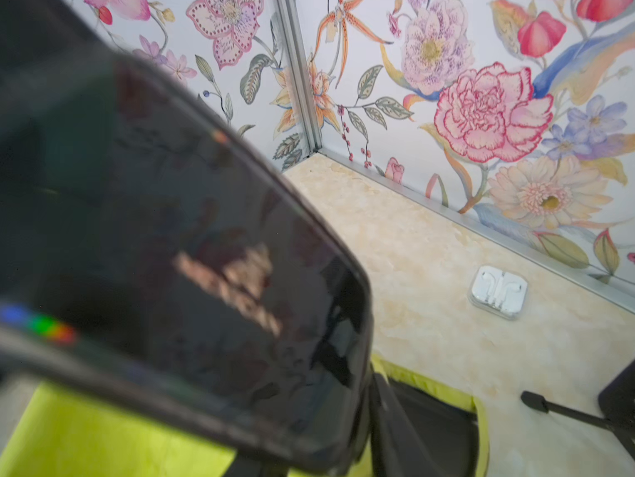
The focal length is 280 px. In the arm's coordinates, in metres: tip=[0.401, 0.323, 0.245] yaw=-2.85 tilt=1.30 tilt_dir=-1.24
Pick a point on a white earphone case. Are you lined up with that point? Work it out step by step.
White earphone case: pixel (499, 292)
Spot straight below the gripper: below the picture
Error right in the picture: about 0.179 m
Error up in the picture: about 0.182 m
Picture right, in the arm's axes = (cos(yaw), sin(yaw)) = (cos(-2.85), sin(-2.85)) = (-0.958, -0.287)
Picture up, in the arm's axes = (-sin(yaw), cos(yaw)) = (0.287, -0.958)
Move = error right * picture right + error up * picture up = 0.179 * (-0.958, -0.287) + 0.182 * (0.287, -0.958) = (-0.119, -0.226) m
New position = tip + move = (0.401, 0.323) + (-0.119, -0.226) = (0.282, 0.097) m
Distance to move = sqrt((-0.119)^2 + (-0.226)^2) = 0.255 m
Lined up (within 0.02 m)? 0.255 >= 0.02, so no
